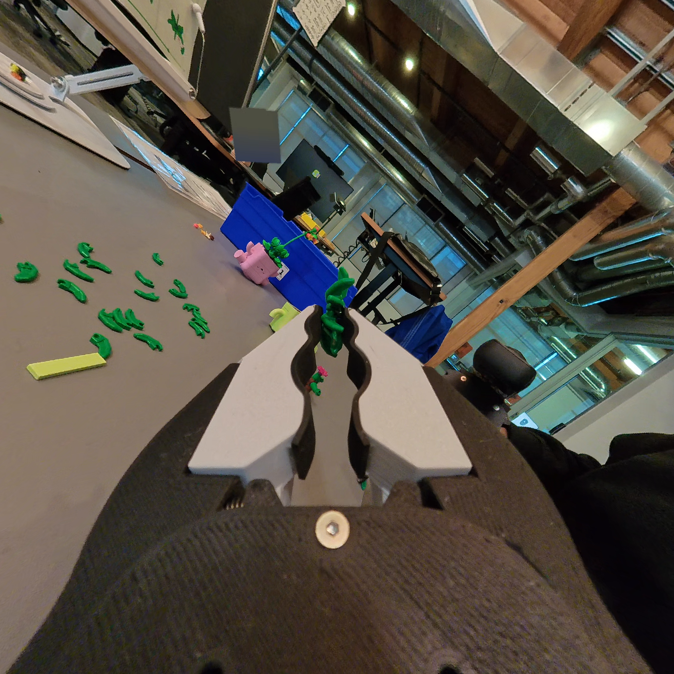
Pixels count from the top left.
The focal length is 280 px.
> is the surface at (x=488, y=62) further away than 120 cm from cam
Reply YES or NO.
YES
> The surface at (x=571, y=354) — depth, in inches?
191.3 in
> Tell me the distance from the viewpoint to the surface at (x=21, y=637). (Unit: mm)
83 mm
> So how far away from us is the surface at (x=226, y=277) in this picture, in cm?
40.0 cm
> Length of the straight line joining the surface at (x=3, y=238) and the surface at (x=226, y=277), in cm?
23.3 cm
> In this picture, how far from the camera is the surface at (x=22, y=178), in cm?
22.6 cm
